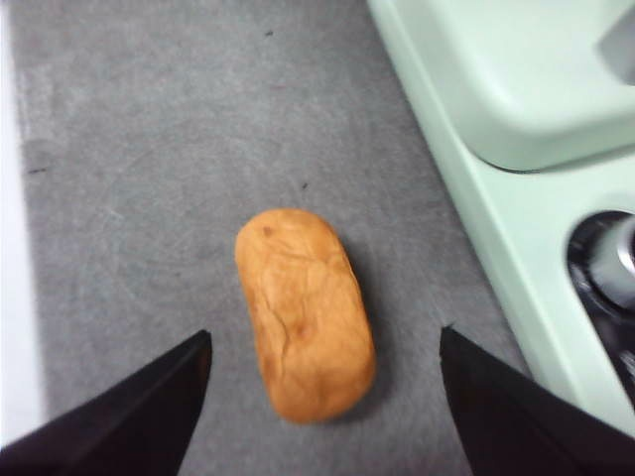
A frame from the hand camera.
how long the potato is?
8.9 centimetres
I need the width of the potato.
4.5 centimetres
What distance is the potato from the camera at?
17.5 centimetres
